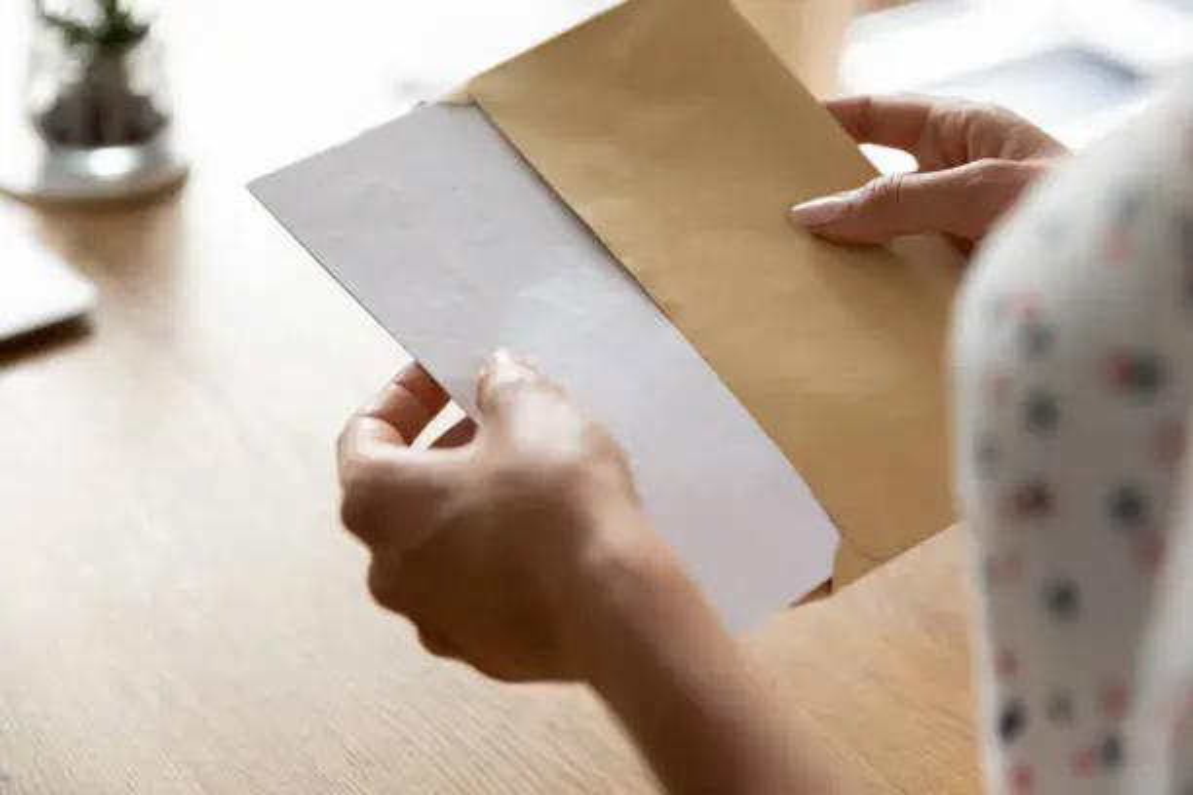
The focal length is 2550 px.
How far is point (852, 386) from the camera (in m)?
0.780
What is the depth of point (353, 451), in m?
0.738
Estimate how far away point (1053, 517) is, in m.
0.574
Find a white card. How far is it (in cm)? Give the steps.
Pixel: (562, 316)
Edges: (340, 147), (825, 579)
Size in the image = √((825 − 340)² + (579 − 147)²) = 649 px
Physical size ≈ 19.5 cm
Depth = focal length × physical size ÷ size in the image = 2550 × 19.5 ÷ 649 = 76.6 cm
